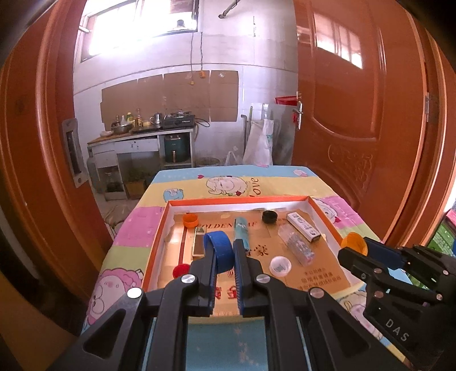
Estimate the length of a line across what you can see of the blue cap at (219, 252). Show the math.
True size ≈ 2.8 cm
Edges: (213, 231), (225, 272)
Apparent size = √((225 − 213)² + (272 − 231)²) = 43 px
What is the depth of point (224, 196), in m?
0.415
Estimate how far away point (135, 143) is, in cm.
150.5
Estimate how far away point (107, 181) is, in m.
1.744
